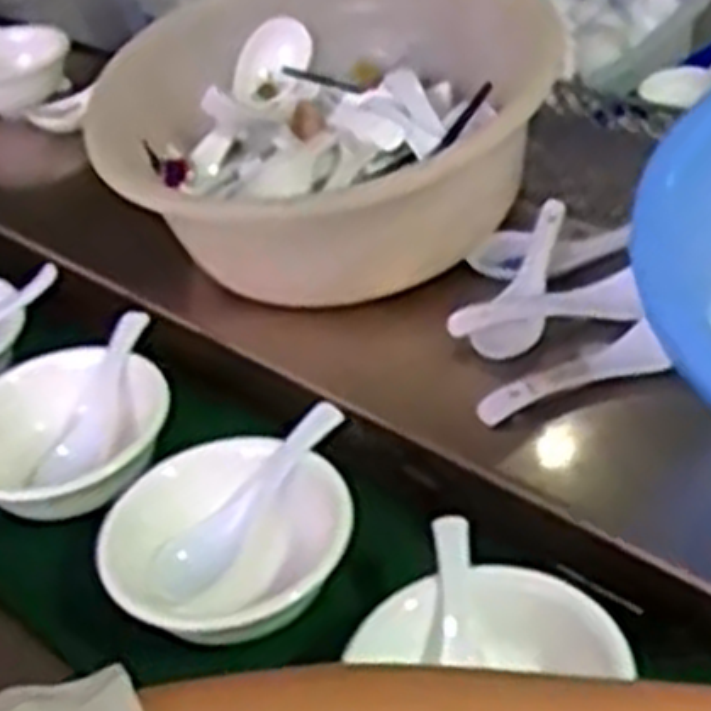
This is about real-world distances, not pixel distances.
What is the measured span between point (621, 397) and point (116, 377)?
0.909ft

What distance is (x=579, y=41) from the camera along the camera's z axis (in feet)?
6.671

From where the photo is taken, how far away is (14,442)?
27.99 inches

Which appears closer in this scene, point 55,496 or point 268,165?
point 55,496

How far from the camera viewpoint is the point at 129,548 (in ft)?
2.055

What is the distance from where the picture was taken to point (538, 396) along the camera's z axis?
2.094ft

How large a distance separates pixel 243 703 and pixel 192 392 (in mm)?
414

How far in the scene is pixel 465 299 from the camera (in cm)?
71.1

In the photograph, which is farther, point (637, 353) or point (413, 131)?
point (413, 131)

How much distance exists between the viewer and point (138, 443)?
2.183 feet

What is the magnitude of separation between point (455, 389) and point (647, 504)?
12.0 cm

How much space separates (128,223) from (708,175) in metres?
0.421

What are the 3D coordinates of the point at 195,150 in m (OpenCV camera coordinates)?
(-0.099, -0.127, 0.803)

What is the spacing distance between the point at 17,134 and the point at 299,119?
0.293m

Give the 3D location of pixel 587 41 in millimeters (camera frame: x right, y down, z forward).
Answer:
(370, -499, 2031)

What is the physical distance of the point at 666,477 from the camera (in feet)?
2.033

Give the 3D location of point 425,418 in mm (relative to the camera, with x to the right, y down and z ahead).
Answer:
(37, 33, 688)

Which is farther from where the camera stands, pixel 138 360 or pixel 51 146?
pixel 51 146

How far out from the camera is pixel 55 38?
0.984 meters

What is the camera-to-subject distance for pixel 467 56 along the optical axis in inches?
31.85

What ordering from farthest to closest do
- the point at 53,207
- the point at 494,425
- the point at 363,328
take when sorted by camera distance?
1. the point at 53,207
2. the point at 363,328
3. the point at 494,425

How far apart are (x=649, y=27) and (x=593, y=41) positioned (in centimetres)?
10.3

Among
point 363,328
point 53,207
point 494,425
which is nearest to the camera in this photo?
point 494,425
